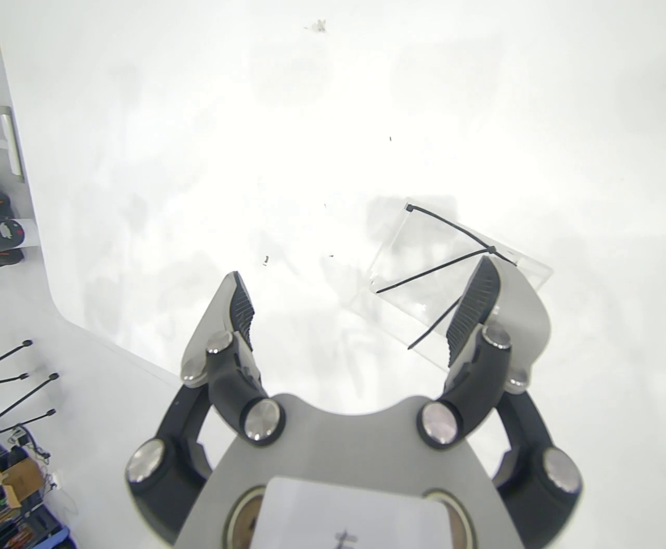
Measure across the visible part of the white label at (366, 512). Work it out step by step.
Real span ≈ 3.5 cm
Edges: (259, 512), (447, 512)
Span in the image = 447 - 259 = 188 px
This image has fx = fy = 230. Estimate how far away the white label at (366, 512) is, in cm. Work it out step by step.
Distance from the camera = focal length * real span / span in the image = 230 * 3.5 / 188 = 4.3 cm
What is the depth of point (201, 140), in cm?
23.8
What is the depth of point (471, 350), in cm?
7.2
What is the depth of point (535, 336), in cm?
7.4
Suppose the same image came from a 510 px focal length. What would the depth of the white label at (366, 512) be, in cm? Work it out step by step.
Distance from the camera = focal length * real span / span in the image = 510 * 3.5 / 188 = 9.5 cm
